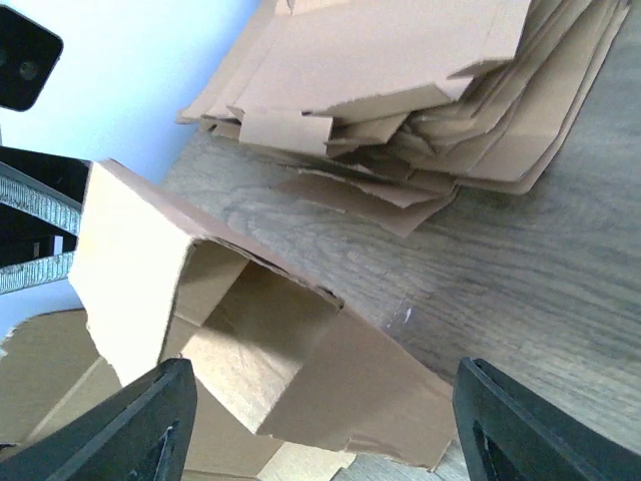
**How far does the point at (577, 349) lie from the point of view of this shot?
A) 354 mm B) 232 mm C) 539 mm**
B

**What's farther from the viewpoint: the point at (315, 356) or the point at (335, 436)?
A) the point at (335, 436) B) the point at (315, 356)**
A

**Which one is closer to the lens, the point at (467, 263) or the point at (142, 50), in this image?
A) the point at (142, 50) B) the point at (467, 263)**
B

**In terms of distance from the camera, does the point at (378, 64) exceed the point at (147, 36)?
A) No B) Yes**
A

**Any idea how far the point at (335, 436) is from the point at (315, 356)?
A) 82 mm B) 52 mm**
B

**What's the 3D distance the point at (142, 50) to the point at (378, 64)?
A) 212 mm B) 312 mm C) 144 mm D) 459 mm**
D

